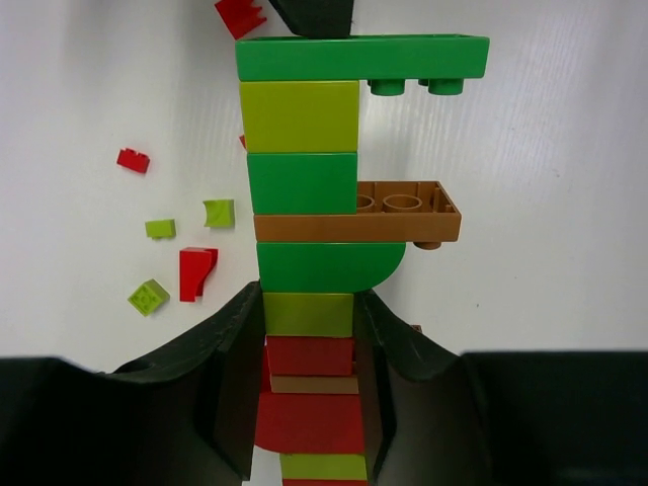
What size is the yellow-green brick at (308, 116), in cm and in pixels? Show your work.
Physical size ≈ 3.1 cm
Edges: (243, 117), (358, 116)
Size in pixels = √((358 − 243)² + (117 − 116)²) = 115 px
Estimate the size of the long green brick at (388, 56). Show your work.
Physical size ≈ 6.3 cm
Edges: (236, 58), (486, 56)
Size in pixels = √((486 − 236)² + (58 − 56)²) = 250 px
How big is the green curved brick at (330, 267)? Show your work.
Physical size ≈ 4.5 cm
Edges: (259, 267), (396, 268)
Size in pixels = √((396 − 259)² + (268 − 267)²) = 137 px
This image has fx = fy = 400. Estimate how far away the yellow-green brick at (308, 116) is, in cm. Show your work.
Distance = focal length × physical size ÷ size in pixels = 400 × 3.1 ÷ 115 = 10.8 cm
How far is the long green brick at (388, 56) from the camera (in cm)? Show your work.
Distance = focal length × physical size ÷ size in pixels = 400 × 6.3 ÷ 250 = 10.1 cm
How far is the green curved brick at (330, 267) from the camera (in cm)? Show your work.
Distance = focal length × physical size ÷ size in pixels = 400 × 4.5 ÷ 137 = 13.1 cm
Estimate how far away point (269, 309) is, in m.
0.139
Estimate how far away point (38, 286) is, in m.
0.259
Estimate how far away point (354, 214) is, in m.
0.121
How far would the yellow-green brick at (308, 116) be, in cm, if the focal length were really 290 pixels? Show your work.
Distance = focal length × physical size ÷ size in pixels = 290 × 3.1 ÷ 115 = 7.8 cm
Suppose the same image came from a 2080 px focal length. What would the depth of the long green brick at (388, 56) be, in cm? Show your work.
Distance = focal length × physical size ÷ size in pixels = 2080 × 6.3 ÷ 250 = 52.4 cm
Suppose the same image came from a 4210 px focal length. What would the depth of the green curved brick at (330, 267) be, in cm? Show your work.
Distance = focal length × physical size ÷ size in pixels = 4210 × 4.5 ÷ 137 = 138.3 cm
